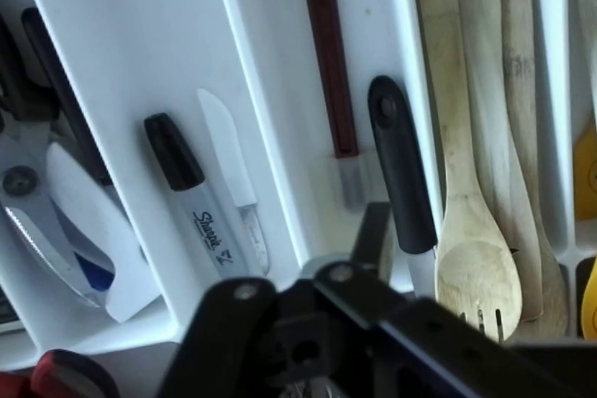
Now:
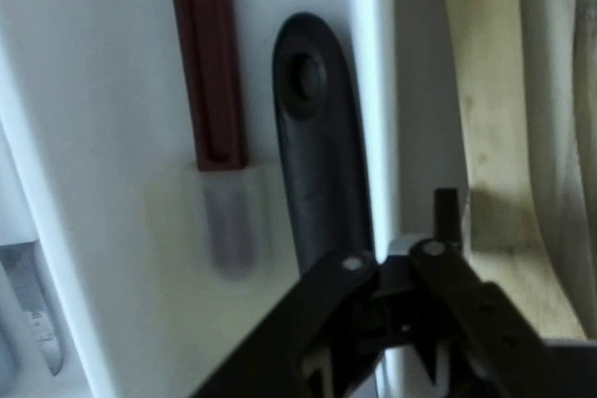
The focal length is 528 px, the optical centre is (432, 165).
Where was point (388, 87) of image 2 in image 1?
[426, 109]
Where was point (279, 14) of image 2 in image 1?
[370, 76]
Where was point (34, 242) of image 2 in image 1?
[256, 203]
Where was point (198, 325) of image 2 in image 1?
[338, 240]
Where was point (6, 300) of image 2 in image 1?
[242, 234]
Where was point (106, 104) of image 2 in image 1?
[293, 130]
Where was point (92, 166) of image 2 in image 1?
[294, 160]
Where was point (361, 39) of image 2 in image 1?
[412, 88]
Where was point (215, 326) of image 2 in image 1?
[346, 240]
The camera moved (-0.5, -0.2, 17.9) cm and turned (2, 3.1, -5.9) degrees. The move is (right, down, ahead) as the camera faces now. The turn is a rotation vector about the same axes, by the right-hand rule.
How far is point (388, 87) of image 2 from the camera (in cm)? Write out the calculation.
Match in image 1: (426, 109)
Lens distortion: small
Without the rotation = (426, 109) rotated by (-2, -3.1, 5.9) degrees = (402, 126)
Shift in y = 126 - 87 = 39 px
Pixels from centre = 126 - 165 = -39 px
Depth = (focal length * move down - pixels from centre * move ahead) / shift = (528 * (-0.2) - (-39) * 17.9) / 39 = (-105.6 - (-698.1)) / 39 = 592.5 / 39 = 15.2 cm
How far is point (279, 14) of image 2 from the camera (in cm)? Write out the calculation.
Match in image 1: (370, 76)
Lens distortion: small
Without the rotation = (370, 76) rotated by (-2, -3.1, 5.9) degrees = (350, 87)
Shift in y = 87 - 14 = 73 px
Pixels from centre = 87 - 165 = -78 px
Depth = (focal length * move down - pixels from centre * move ahead) / shift = (528 * (-0.2) - (-78) * 17.9) / 73 = (-105.6 - (-1396.2)) / 73 = 1290.6 / 73 = 17.7 cm
